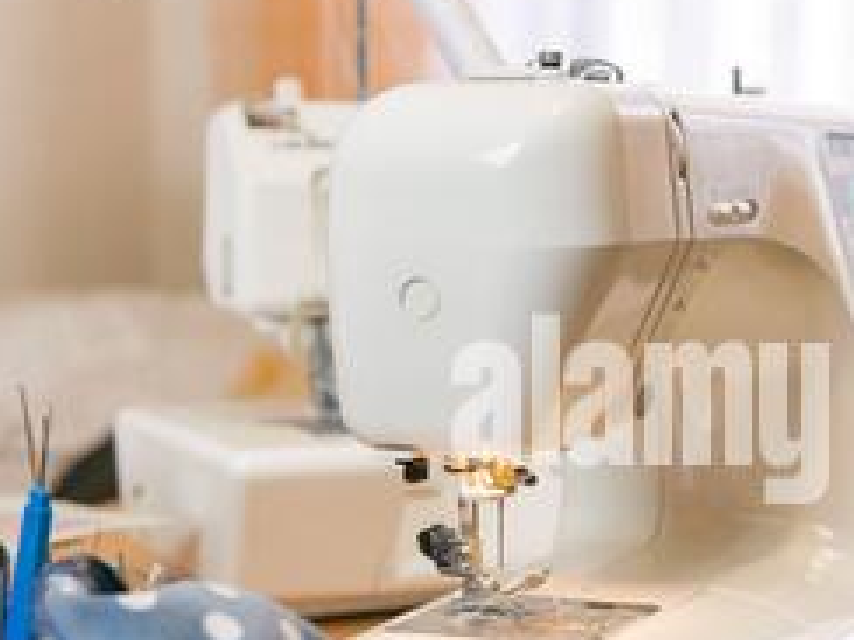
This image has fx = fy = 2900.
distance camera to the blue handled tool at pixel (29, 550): 1.24 metres
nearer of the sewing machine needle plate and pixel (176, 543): the sewing machine needle plate
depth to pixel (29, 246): 1.78 metres
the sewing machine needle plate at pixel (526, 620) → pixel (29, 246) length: 0.71 metres
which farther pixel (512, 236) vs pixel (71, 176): pixel (71, 176)
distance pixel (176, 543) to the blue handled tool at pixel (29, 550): 0.21 metres
